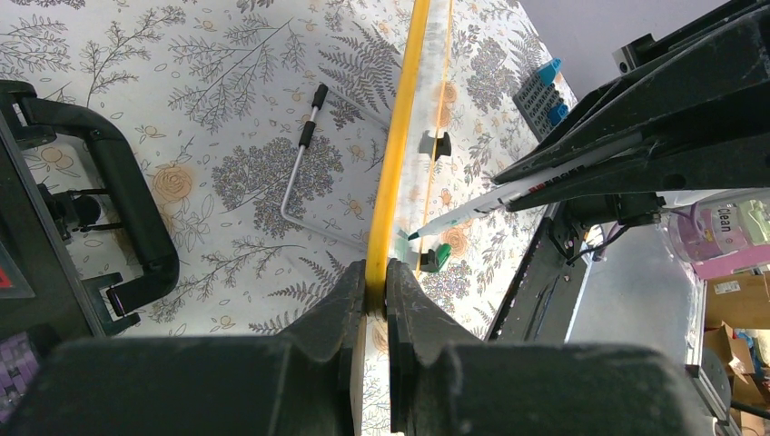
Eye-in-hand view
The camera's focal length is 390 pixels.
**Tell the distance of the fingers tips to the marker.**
9.5 cm

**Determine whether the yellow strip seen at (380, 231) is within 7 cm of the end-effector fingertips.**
yes

